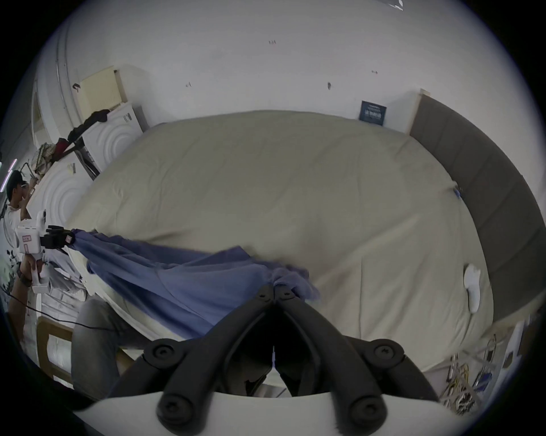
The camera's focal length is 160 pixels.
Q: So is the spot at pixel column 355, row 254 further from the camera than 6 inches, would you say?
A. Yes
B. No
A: A. Yes
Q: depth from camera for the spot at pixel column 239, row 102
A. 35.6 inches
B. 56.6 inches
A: A. 35.6 inches
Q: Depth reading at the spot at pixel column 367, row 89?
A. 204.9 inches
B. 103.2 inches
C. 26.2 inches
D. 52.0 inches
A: C. 26.2 inches
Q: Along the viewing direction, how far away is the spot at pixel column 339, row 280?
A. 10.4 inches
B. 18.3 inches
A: A. 10.4 inches
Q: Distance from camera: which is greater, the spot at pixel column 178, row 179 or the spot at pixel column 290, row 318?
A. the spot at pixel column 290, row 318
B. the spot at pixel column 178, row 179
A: B. the spot at pixel column 178, row 179
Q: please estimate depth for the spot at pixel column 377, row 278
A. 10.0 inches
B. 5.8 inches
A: A. 10.0 inches
